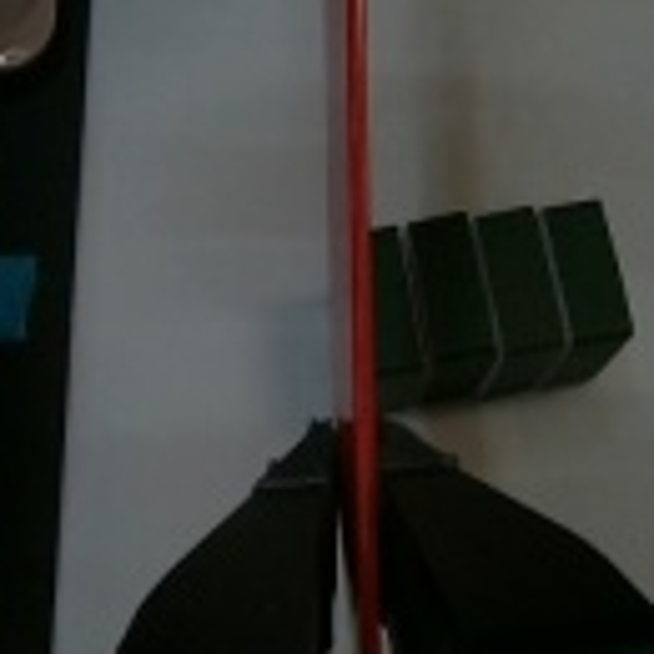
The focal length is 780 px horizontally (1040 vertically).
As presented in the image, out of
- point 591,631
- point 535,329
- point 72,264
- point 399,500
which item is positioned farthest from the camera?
point 72,264

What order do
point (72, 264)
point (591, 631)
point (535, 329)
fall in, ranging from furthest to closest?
1. point (72, 264)
2. point (535, 329)
3. point (591, 631)

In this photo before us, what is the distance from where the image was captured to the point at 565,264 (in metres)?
0.223

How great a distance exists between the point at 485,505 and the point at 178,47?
22.1 cm

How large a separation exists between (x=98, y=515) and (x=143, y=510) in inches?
0.54

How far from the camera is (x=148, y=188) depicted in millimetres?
266

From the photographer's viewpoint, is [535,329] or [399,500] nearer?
[399,500]

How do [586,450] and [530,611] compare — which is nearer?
[530,611]

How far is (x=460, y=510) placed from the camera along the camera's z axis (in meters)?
0.098

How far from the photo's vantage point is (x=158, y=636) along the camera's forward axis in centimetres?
7.8

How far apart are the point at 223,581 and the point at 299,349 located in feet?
0.534

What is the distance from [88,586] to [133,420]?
3.9 cm

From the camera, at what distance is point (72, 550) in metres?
0.230

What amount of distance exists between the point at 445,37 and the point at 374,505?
20.7 centimetres

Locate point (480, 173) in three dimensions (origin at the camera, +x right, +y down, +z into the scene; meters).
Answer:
(0.053, -0.040, 0.269)

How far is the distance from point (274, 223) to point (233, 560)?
0.178 metres

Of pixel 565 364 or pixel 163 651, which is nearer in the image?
pixel 163 651

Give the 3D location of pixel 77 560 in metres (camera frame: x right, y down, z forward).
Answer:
(-0.074, 0.052, 0.229)

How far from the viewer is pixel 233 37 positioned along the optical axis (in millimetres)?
285

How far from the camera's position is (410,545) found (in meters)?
0.096

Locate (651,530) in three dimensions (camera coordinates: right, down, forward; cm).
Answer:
(9.8, 4.6, 23.4)

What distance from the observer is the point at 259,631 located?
7.9cm

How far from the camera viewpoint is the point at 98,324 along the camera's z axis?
0.251 m
